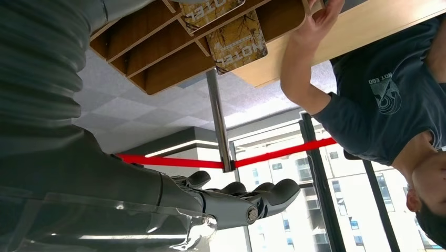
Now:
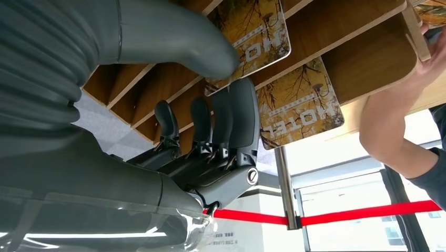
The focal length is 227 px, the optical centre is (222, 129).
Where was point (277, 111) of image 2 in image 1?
[226, 47]
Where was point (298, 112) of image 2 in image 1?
[240, 47]
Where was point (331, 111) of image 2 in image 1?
[260, 46]
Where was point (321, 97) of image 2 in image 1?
[255, 38]
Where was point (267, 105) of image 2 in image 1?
[220, 43]
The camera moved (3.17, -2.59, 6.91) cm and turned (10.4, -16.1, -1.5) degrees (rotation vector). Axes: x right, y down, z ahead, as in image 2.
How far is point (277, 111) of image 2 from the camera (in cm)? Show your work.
Match in image 1: (226, 47)
Lens distortion: small
With the camera's turn undone = (226, 47) rotated by (-10.4, 16.1, 1.5) degrees = (292, 90)
Parallax in y = 90 - 111 = -21 px
Pixels from centre = 90 - 129 = -39 px
Depth = (focal length · move down - pixels from centre · move ahead) / parallax = (227 · (-2.59) - (-39) · 6.91) / (-21) = (-587.93 - (-269.49)) / (-21) = -318.44 / (-21) = 15.2 cm
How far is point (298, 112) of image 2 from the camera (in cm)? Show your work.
Match in image 1: (240, 47)
Lens distortion: small
With the camera's turn undone = (240, 47) rotated by (-10.4, 16.1, 1.5) degrees = (307, 89)
Parallax in y = 89 - 112 = -23 px
Pixels from centre = 89 - 129 = -40 px
Depth = (focal length · move down - pixels from centre · move ahead) / parallax = (227 · (-2.59) - (-40) · 6.91) / (-23) = (-587.93 - (-276.4)) / (-23) = -311.53 / (-23) = 13.5 cm
